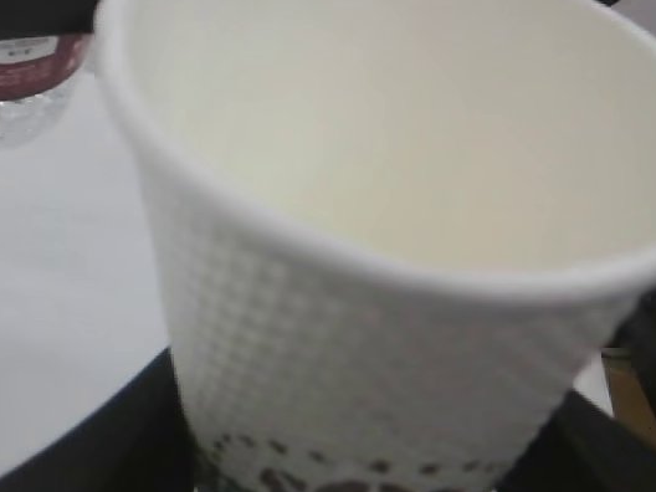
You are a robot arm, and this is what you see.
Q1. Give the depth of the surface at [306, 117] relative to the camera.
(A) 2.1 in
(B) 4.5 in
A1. B

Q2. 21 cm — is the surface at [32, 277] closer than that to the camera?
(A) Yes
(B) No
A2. B

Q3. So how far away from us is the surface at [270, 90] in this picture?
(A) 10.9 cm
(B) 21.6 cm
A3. A

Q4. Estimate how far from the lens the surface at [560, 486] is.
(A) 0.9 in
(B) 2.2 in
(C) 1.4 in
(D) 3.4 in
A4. D

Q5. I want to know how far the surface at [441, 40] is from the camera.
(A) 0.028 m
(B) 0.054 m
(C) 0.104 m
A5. C

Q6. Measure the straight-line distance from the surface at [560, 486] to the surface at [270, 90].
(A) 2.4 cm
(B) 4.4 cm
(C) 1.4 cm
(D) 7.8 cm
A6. D

